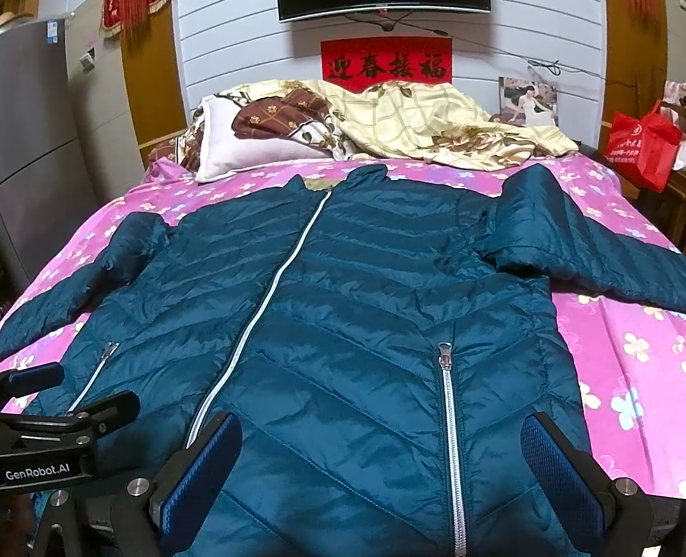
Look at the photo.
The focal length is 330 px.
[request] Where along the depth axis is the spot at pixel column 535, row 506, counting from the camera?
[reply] Close to 136 millimeters.
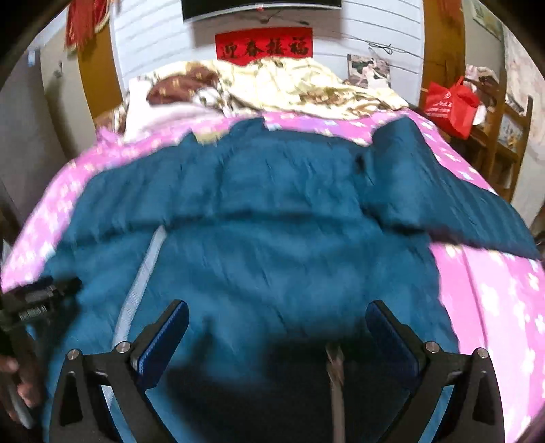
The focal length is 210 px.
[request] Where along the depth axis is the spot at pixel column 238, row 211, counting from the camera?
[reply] Close to 210 millimeters.
